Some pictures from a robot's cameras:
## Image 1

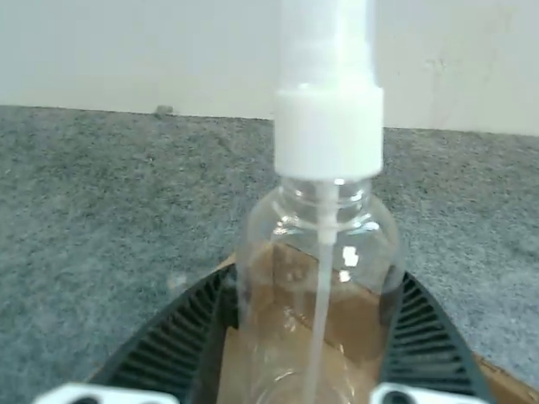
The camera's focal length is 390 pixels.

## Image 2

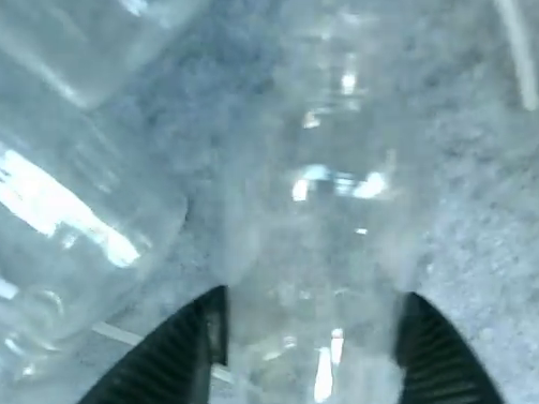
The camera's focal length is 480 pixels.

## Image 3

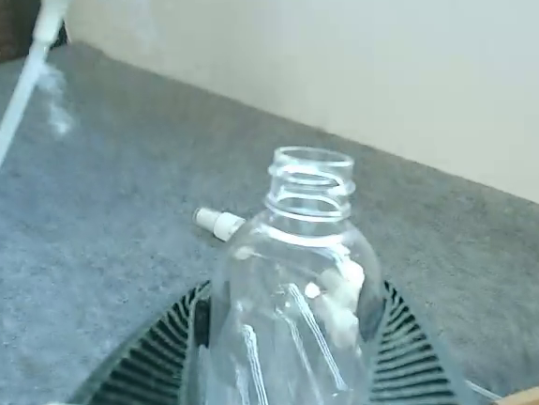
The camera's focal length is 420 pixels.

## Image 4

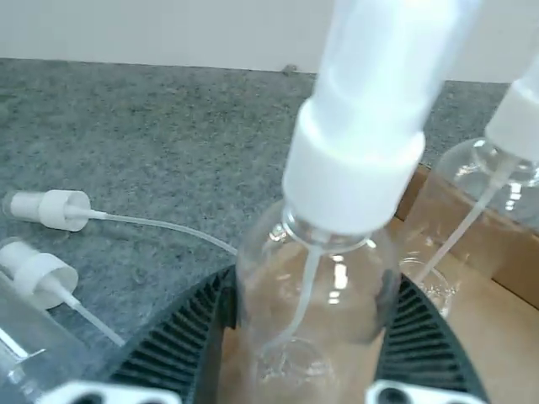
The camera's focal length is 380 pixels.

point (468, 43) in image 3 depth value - 14.6 inches
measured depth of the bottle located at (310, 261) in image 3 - 4.0 inches
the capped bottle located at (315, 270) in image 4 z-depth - 3.6 inches
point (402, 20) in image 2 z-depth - 3.8 inches
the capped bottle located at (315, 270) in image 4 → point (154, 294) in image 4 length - 5.2 inches
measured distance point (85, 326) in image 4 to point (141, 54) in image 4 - 9.7 inches
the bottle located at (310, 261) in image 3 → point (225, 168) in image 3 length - 13.2 inches
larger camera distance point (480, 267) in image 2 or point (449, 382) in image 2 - Point (480, 267) in image 2
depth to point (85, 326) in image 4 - 7.3 inches
